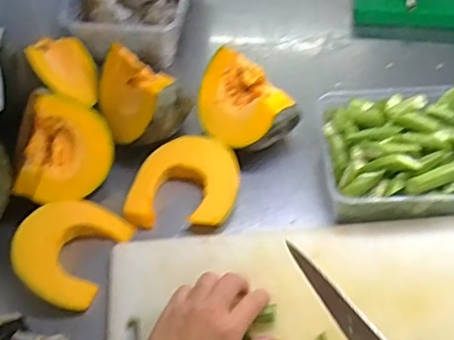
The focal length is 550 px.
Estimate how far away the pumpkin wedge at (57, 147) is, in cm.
58.6
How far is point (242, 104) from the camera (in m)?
0.584
